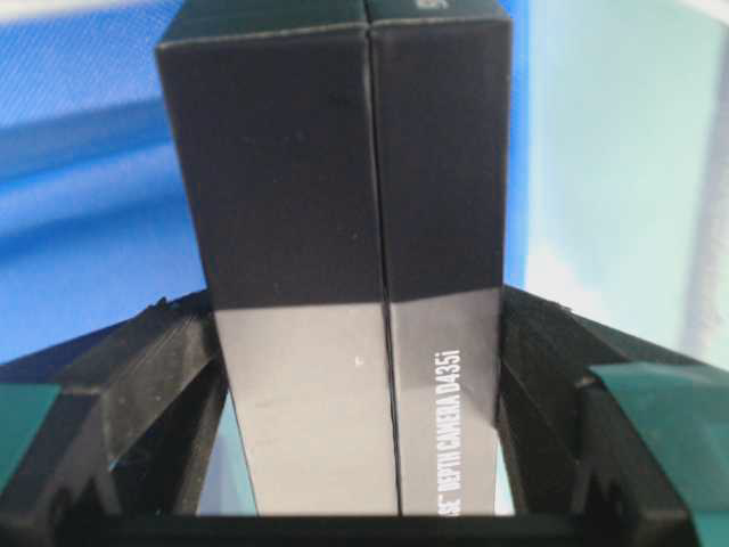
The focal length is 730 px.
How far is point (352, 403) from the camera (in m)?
0.140
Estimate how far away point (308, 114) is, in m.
0.108
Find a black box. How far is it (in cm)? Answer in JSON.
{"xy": [267, 76], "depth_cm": 10.4}
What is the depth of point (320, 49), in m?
0.103
